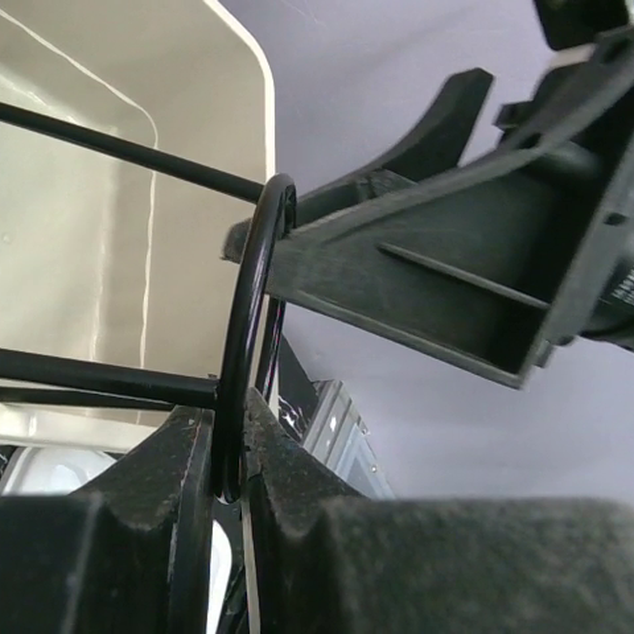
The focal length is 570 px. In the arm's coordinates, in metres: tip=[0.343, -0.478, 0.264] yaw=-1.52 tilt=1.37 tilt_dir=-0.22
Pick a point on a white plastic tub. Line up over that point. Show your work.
White plastic tub: pixel (40, 250)
Going straight down, the gripper lands at: (3, 430)
Error right in the image ≈ 0.085 m
Error up in the image ≈ 0.150 m
Image right, in the arm's axes = (cos(yaw), sin(yaw)) = (cos(-1.52), sin(-1.52)) = (0.051, -0.999)
Image up, in the arm's axes = (-sin(yaw), cos(yaw)) = (0.999, 0.051)
Move = error right * image right + error up * image up = 0.085 * (0.051, -0.999) + 0.150 * (0.999, 0.051) = (0.154, -0.077) m
Goal = tip + move = (0.343, -0.478) + (0.154, -0.077) = (0.497, -0.555) m
Distance to move = sqrt(0.154^2 + (-0.077)^2) = 0.172 m
Lined up already (within 0.02 m)? 0.172 >= 0.02, so no
